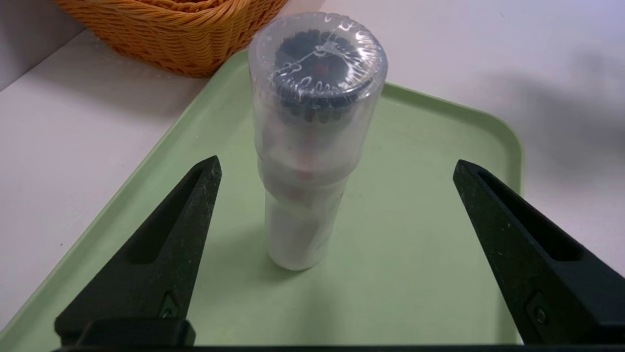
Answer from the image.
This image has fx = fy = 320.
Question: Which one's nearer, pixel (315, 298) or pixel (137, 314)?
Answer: Pixel (137, 314)

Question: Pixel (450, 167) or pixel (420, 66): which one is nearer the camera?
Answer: Pixel (450, 167)

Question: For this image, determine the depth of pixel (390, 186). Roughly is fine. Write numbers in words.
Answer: Twenty-four centimetres

